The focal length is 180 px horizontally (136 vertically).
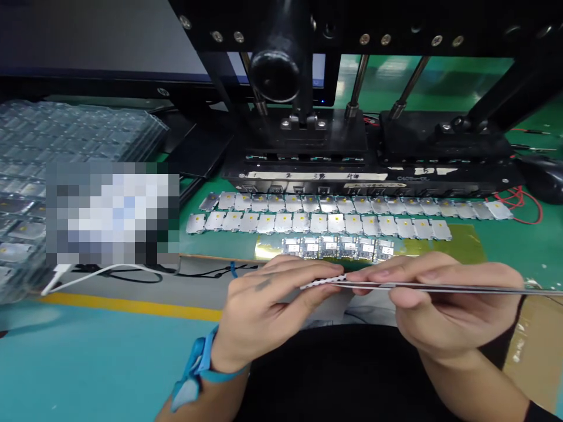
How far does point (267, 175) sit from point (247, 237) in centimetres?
10.6

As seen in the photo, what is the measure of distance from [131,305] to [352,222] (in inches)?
45.45

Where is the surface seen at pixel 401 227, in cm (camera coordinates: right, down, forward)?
(15.5, 2.9, 21.3)

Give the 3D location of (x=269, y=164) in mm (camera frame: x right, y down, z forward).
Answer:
(-13, -74, 227)

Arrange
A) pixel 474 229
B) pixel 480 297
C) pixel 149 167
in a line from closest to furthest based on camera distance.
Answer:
pixel 480 297 → pixel 474 229 → pixel 149 167

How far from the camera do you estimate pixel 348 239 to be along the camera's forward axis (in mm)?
219

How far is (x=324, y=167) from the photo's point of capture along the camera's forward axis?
8.43 inches

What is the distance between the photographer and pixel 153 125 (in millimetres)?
316

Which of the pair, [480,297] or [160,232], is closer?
[480,297]

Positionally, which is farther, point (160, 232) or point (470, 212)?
point (160, 232)

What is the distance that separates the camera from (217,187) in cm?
28.6

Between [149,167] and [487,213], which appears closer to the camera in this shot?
[487,213]

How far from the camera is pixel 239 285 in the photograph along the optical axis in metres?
0.15

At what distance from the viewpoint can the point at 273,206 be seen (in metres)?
0.26

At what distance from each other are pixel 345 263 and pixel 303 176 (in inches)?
5.66

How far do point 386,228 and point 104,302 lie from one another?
1375 millimetres

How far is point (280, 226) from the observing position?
240 millimetres

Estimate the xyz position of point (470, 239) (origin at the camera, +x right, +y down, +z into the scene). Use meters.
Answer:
(0.239, 0.048, 0.192)

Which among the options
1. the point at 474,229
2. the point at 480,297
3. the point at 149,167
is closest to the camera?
the point at 480,297

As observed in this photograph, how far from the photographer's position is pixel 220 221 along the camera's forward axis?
0.850 feet

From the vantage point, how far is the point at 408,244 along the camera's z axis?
205 mm

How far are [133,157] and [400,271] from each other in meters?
0.38

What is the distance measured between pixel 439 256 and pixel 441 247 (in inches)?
5.36
